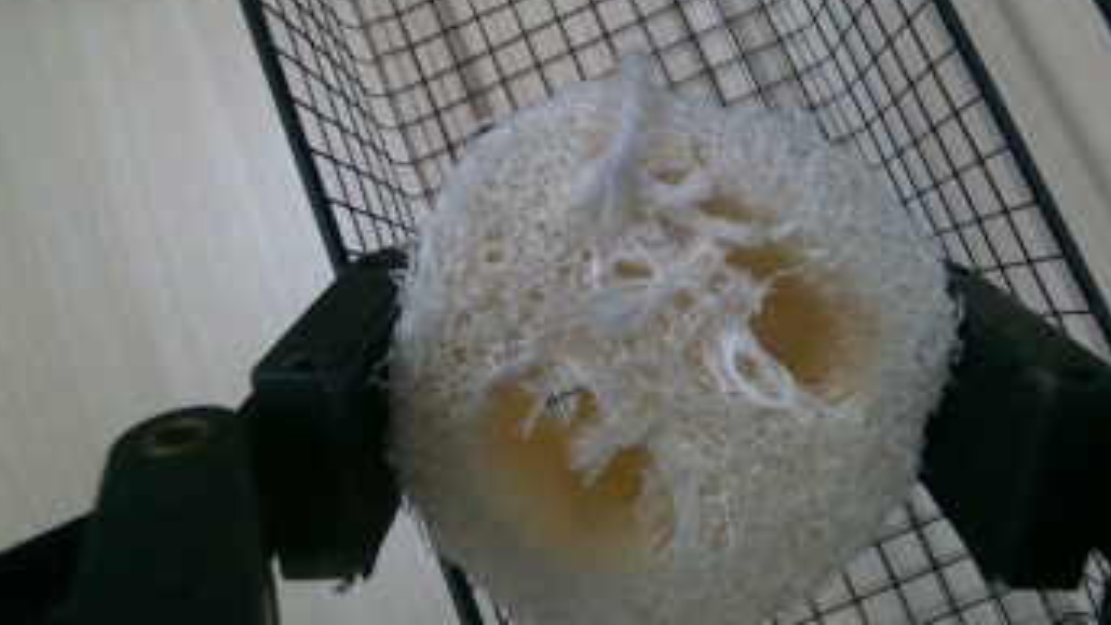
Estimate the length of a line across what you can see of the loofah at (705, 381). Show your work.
True size ≈ 5.0 cm
Edge pixels: (405, 274), (914, 457)
Apparent size = √((914 − 405)² + (457 − 274)²) = 541 px
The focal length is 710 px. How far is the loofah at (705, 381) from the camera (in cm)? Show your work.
Depth = focal length × true size / apparent size = 710 × 5.0 / 541 = 6.6 cm
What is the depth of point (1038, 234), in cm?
21.9
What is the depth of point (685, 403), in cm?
6.2
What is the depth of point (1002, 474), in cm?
6.7
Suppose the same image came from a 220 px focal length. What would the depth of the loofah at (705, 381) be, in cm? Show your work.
Depth = focal length × true size / apparent size = 220 × 5.0 / 541 = 2.0 cm
